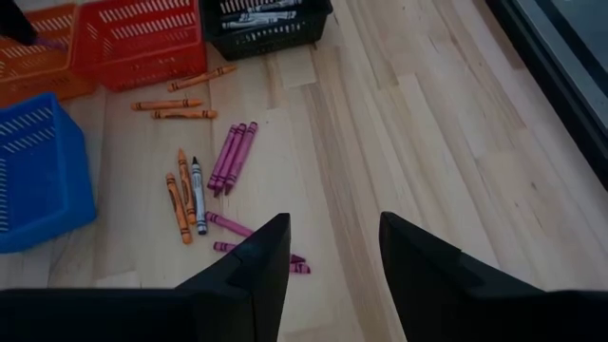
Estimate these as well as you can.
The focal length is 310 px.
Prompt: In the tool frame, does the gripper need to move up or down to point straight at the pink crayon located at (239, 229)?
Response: In the gripper's own frame, pointing straight at the pink crayon located at (239, 229) requires the gripper to move down.

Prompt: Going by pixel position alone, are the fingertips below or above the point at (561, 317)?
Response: In the 2D image, the fingertips are above the point at (561, 317).

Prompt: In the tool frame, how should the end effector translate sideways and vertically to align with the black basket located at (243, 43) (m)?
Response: Move the gripper 0.089 metres left and 0.070 metres up.

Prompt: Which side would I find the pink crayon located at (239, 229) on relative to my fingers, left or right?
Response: Looks like left.

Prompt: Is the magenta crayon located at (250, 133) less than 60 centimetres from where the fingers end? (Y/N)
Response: Y.

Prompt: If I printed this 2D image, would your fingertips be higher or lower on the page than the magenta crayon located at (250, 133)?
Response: In the 2D image, the fingertips appear lower than the magenta crayon located at (250, 133).

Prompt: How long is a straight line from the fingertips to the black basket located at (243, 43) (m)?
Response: About 0.330 metres straight-line.

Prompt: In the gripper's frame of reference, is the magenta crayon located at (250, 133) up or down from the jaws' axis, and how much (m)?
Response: You'd move 0.028 metres down.

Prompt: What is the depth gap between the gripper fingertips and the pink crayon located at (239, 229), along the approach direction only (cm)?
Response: 17.5 centimetres from the fingertips.

